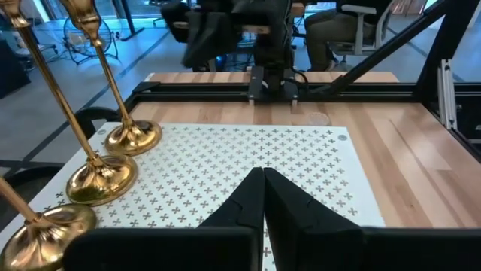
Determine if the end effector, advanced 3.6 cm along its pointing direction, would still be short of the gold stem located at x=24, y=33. Yep.
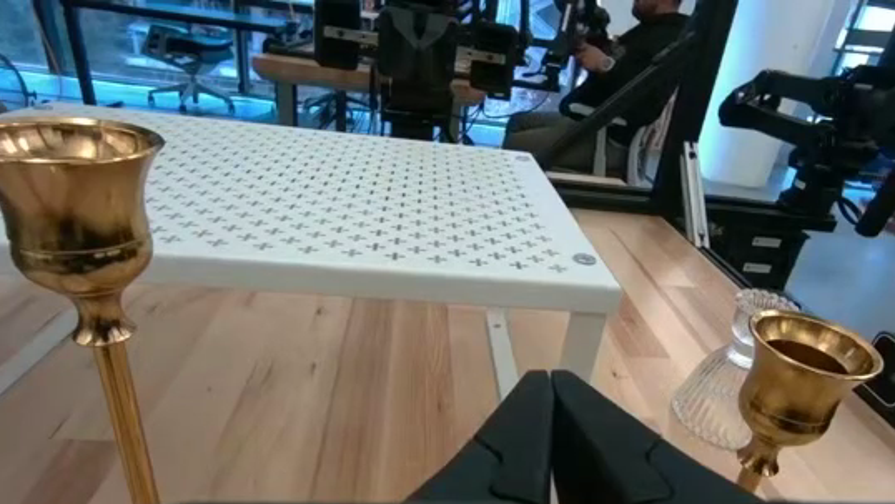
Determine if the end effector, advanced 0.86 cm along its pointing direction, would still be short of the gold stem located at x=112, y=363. Yep.
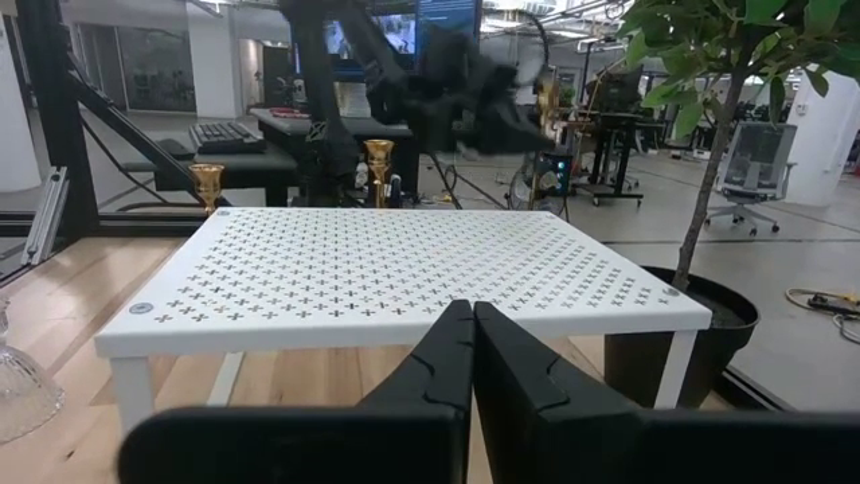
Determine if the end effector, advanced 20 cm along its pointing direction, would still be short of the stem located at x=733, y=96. Yep.
